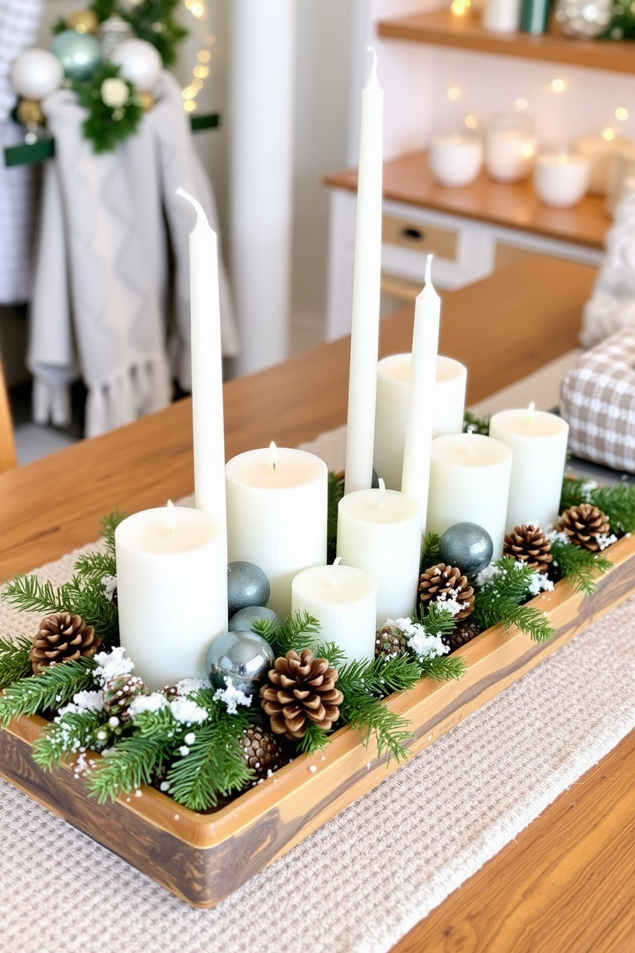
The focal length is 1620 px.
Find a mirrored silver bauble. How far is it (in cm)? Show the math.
Position in the image: (239, 660)
Edge pixels: (205, 663), (274, 658)
Span in pixels = √((274 − 205)² + (663 − 658)²) = 69 px
Actual span ≈ 4.6 cm
Depth = focal length × actual span ÷ span in pixels = 1620 × 4.6 ÷ 69 = 108.0 cm
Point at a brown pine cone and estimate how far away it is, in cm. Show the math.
Position in the image: (301, 695)
Edge pixels: (289, 738), (312, 653)
Span in pixels = √((312 − 289)² + (738 − 653)²) = 88 px
Actual span ≈ 5.8 cm
Depth = focal length × actual span ÷ span in pixels = 1620 × 5.8 ÷ 88 = 106.8 cm
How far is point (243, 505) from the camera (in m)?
1.16
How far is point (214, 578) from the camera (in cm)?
107.8
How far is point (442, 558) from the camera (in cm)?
123.3
